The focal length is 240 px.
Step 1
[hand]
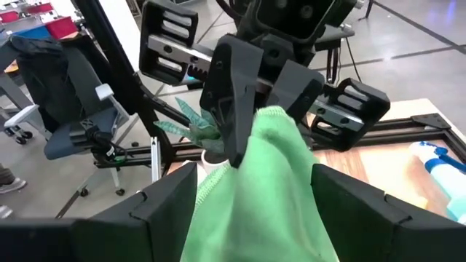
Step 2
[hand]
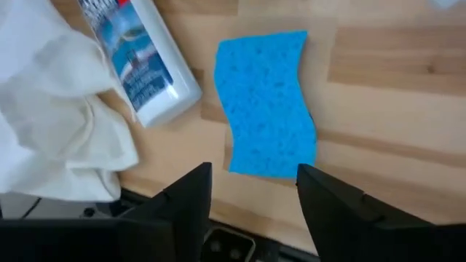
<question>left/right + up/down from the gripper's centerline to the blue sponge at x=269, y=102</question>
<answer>15 mm to the right; 15 mm up</answer>
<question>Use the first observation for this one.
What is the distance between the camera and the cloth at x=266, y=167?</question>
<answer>105 mm</answer>
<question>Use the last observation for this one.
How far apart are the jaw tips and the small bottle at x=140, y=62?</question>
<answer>135 mm</answer>
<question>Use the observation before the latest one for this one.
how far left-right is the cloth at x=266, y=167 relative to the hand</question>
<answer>4 mm to the right</answer>
